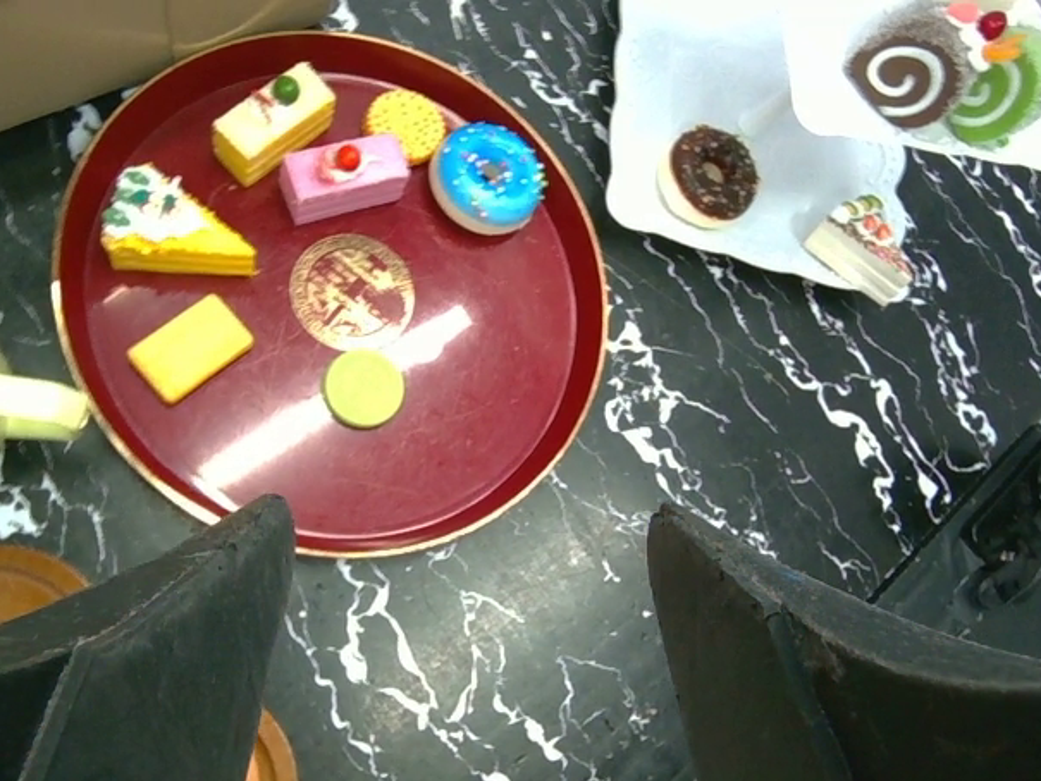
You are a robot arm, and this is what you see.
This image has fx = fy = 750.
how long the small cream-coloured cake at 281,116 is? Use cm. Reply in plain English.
The real-world length of the small cream-coloured cake at 281,116 comes to approximately 7.3 centimetres.

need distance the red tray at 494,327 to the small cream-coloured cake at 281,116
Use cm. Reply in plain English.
The distance separating the red tray at 494,327 and the small cream-coloured cake at 281,116 is roughly 16.7 centimetres.

